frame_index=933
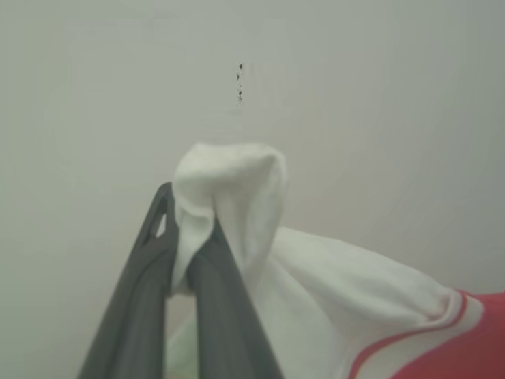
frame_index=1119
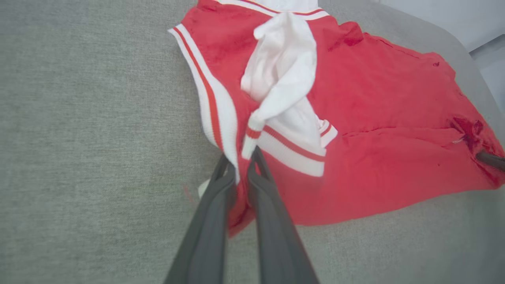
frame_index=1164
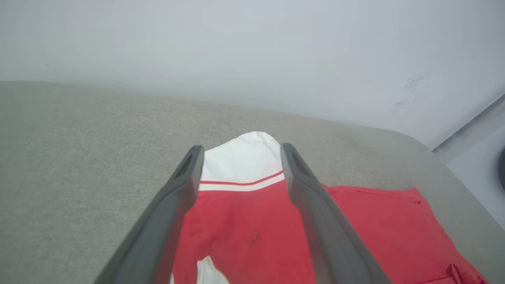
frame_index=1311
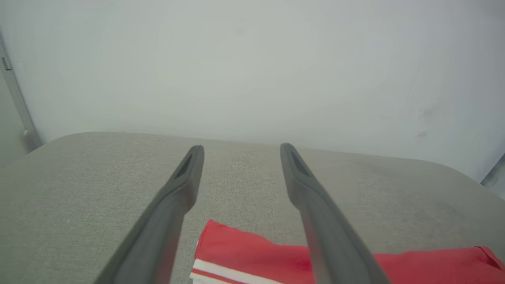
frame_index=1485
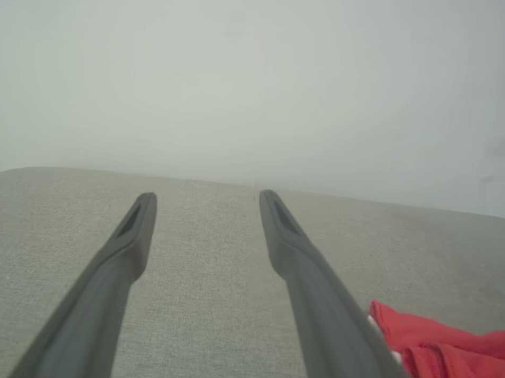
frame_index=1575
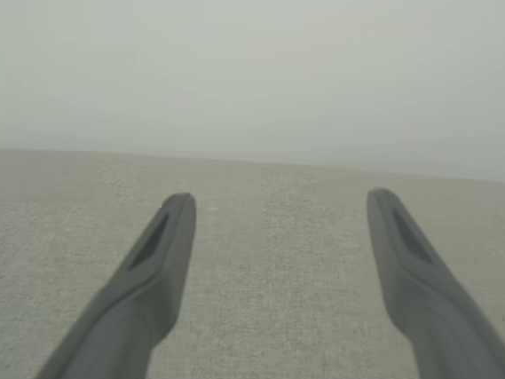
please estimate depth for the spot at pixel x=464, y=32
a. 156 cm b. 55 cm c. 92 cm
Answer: b.
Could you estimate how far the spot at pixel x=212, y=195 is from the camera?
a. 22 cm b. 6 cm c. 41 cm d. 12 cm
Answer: c.
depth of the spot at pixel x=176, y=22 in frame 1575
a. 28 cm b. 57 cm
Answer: b.
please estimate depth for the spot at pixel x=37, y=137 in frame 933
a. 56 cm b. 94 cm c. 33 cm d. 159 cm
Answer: c.
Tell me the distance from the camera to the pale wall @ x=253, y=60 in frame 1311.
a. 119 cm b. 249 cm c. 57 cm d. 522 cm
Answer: c.
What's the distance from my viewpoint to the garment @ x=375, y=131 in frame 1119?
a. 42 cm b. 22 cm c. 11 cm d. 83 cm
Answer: b.
